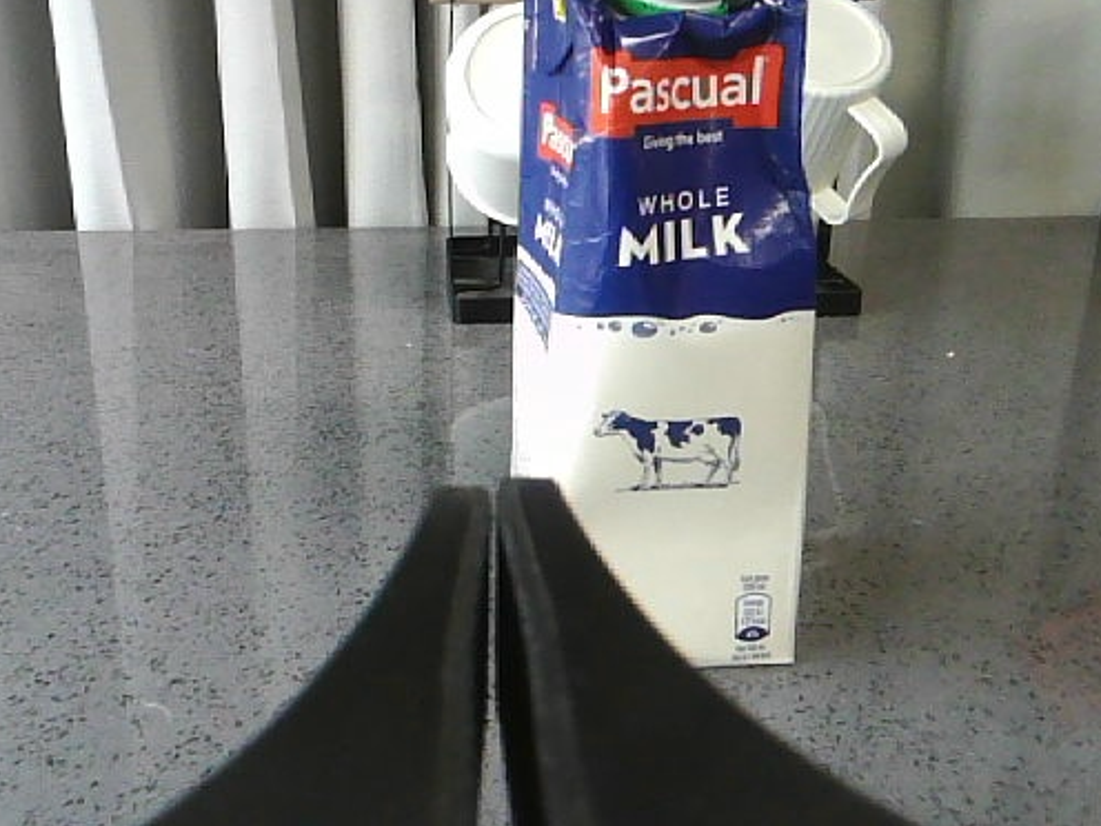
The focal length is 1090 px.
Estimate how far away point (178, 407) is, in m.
0.479
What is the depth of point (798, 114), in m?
0.257
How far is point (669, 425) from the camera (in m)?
0.272
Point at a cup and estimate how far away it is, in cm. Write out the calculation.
Position in the image: (851, 47)
Opposite edges: (854, 3), (854, 216)
Size in the image = 216 − 3 = 213 px
Physical size ≈ 10.6 cm
Distance from the camera = focal length × physical size ÷ size in the image = 1090 × 10.6 ÷ 213 = 54.2 cm
